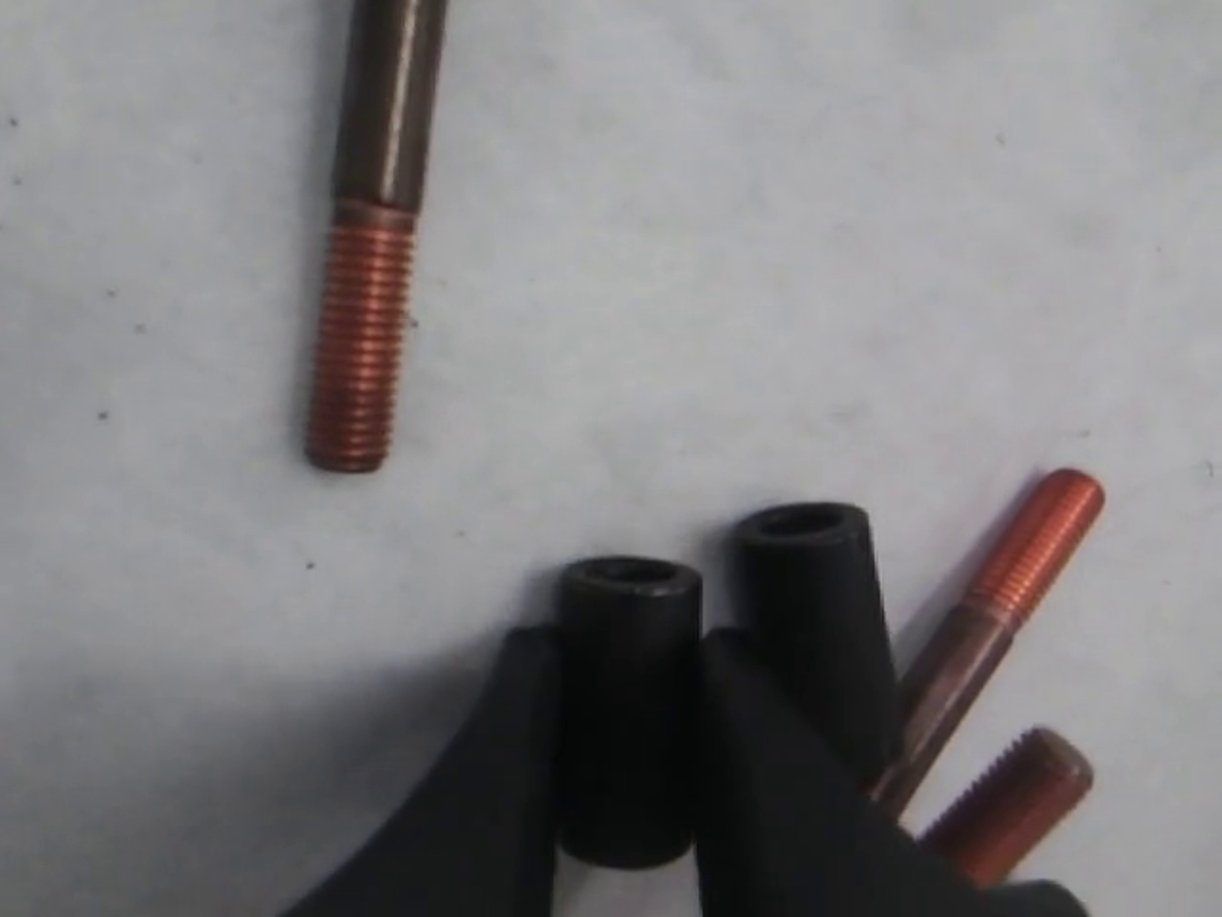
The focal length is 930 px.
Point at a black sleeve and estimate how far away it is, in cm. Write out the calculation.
Pixel: (627, 717)
Edge pixels: (628, 556), (628, 868)
Apparent span = 868 - 556 = 312 px
Actual span ~ 3.5 cm
Distance = focal length * actual span / apparent span = 930 * 3.5 / 312 = 10.4 cm
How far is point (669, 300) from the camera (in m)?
0.12
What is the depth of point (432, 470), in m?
0.11
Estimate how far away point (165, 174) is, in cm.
9.8
